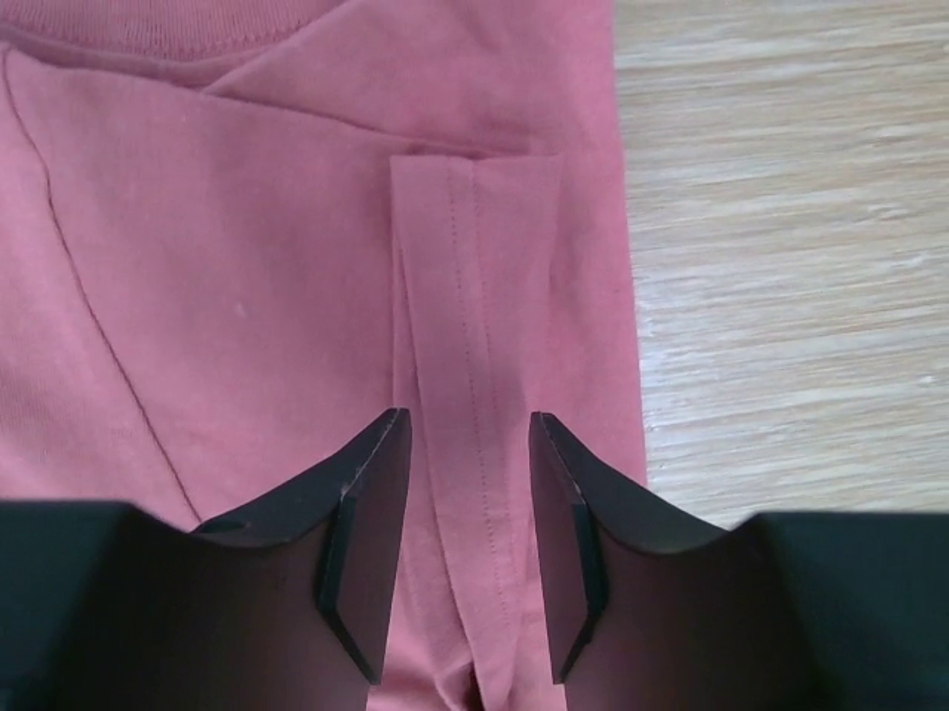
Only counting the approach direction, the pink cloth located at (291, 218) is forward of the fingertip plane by 0.047 m.
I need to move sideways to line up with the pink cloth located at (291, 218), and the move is 0.048 m left.
